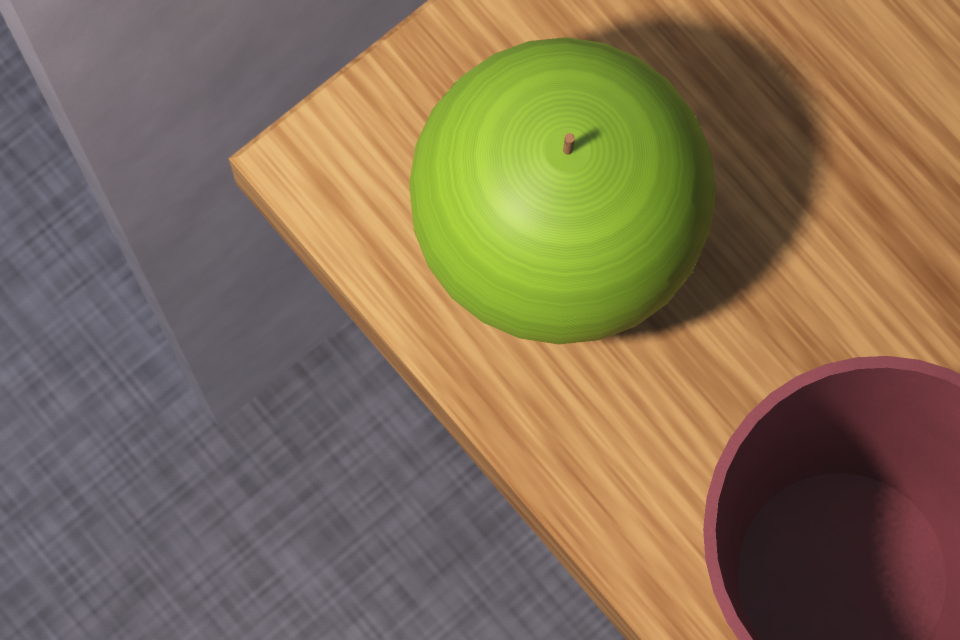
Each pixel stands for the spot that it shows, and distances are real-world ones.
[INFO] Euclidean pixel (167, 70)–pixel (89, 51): 74 mm
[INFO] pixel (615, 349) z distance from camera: 700 mm
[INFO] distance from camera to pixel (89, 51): 898 mm
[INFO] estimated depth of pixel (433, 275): 705 mm
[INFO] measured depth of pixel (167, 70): 969 mm
